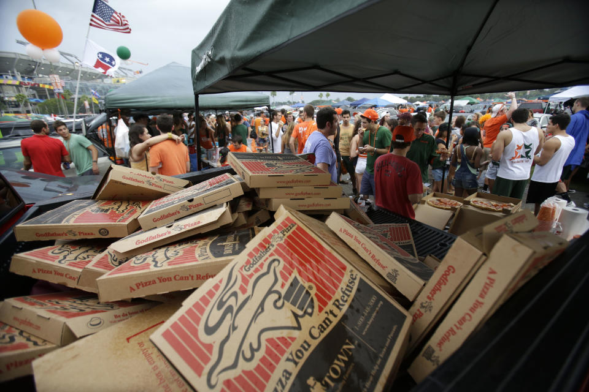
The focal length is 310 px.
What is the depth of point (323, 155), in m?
3.251
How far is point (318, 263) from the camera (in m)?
1.601
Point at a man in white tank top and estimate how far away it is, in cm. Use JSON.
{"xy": [550, 161], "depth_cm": 397.3}
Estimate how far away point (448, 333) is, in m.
1.393
